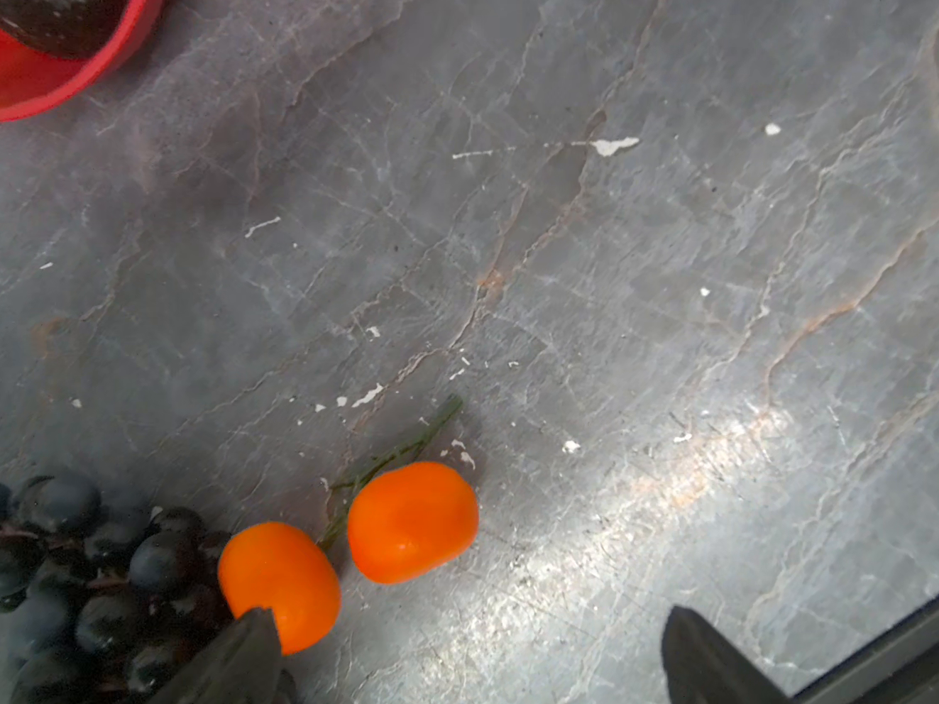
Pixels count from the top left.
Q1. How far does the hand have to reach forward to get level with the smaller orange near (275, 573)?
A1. About 44 mm, forward only.

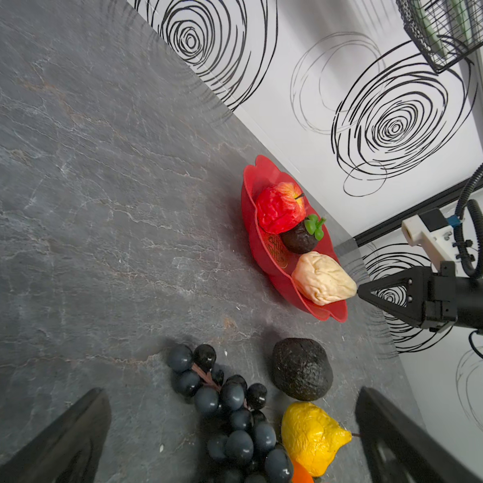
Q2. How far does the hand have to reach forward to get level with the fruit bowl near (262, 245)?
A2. About 204 mm, forward only.

